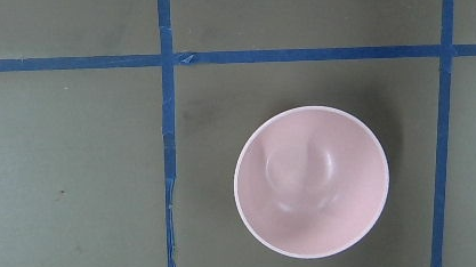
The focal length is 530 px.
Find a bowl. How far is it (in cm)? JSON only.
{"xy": [311, 172], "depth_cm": 45.4}
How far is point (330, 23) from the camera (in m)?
0.439
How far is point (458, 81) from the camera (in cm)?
45.2
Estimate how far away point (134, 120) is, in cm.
44.4
